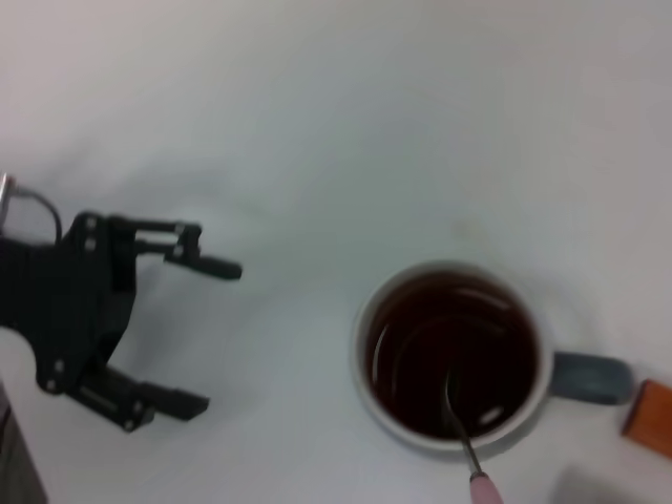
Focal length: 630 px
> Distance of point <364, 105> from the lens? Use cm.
That's 38.6cm.
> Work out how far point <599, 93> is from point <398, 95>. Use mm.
Around 113mm, point to point.
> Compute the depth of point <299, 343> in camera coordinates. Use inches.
13.9in or so.
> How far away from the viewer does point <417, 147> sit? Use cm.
37.2cm.
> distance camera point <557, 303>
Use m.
Around 0.334m.
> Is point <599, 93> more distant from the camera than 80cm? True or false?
False.
